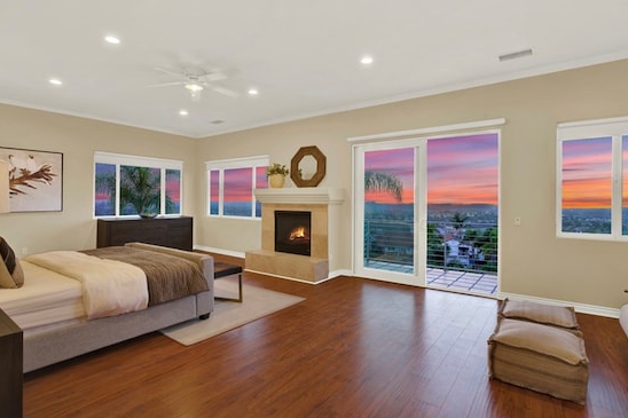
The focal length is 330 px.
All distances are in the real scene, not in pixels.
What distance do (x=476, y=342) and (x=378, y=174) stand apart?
2957mm

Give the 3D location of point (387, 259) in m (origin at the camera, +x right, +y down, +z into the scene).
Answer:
(1.19, 0.81, 5.24)

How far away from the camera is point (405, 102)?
4.96m

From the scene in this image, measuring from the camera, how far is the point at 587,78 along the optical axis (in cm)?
363

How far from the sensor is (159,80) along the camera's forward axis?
445 cm

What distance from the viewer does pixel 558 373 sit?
213 centimetres

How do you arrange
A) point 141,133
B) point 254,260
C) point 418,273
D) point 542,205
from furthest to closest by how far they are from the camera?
1. point 141,133
2. point 254,260
3. point 418,273
4. point 542,205

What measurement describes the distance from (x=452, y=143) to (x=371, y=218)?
6.23 ft

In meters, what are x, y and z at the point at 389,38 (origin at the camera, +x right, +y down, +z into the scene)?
(0.74, -1.69, 3.21)

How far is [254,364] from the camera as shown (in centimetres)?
259

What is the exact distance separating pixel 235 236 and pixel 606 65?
22.1ft

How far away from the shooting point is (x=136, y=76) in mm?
4269

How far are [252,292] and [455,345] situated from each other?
8.60 feet

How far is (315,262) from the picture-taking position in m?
5.14

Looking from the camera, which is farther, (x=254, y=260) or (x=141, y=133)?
(x=141, y=133)

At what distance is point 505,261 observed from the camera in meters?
4.20

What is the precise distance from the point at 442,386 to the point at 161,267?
2.59 metres

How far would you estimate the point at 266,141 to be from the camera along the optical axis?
675cm

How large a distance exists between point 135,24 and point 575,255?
5.22 m

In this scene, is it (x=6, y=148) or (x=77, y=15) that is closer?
(x=77, y=15)

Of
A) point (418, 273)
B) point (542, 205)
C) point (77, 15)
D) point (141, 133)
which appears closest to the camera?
point (77, 15)

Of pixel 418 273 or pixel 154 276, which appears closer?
pixel 154 276

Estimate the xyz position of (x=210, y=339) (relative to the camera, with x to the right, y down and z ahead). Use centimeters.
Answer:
(-95, 119, 302)
